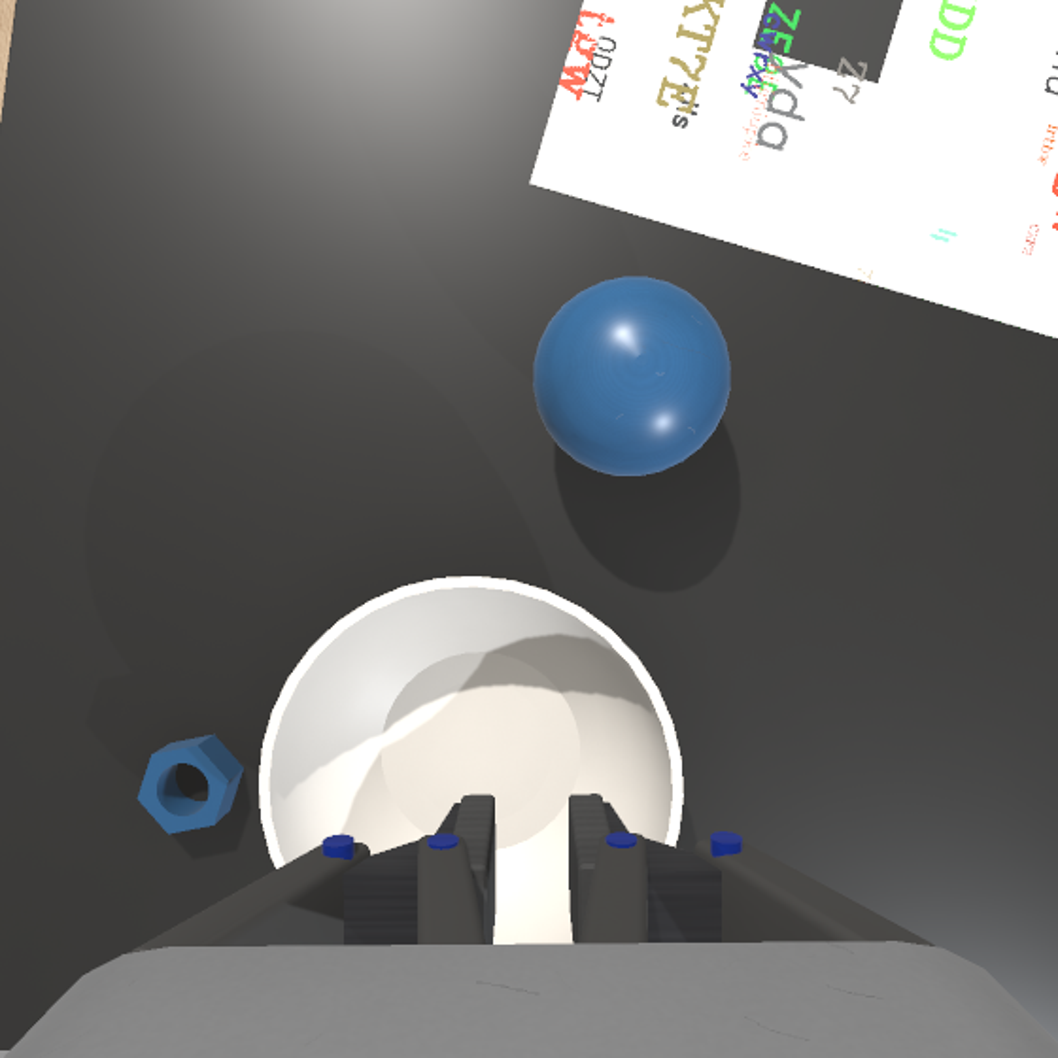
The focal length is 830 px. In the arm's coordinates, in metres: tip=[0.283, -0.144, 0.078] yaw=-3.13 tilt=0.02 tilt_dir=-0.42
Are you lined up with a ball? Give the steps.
Ball: at (631, 376)
Going straight down, the gripper lands at: (539, 696)
Error right in the image ~ 0.025 m
Error up in the image ~ 0.093 m
Image right, in the arm's axes = (cos(yaw), sin(yaw)) = (cos(-3.13), sin(-3.13)) = (-1.000, -0.012)
Image up, in the arm's axes = (-sin(yaw), cos(yaw)) = (0.012, -1.000)
Move = error right * image right + error up * image up = 0.025 * (-1.000, -0.012) + 0.093 * (0.012, -1.000) = (-0.024, -0.093) m
Goal = tip + move = (0.283, -0.144) + (-0.024, -0.093) = (0.259, -0.237) m
Length of the move = sqrt((-0.024)**2 + (-0.093)**2) = 0.096 m
Lined up (within 0.02 m)? 0.096 >= 0.02, so no
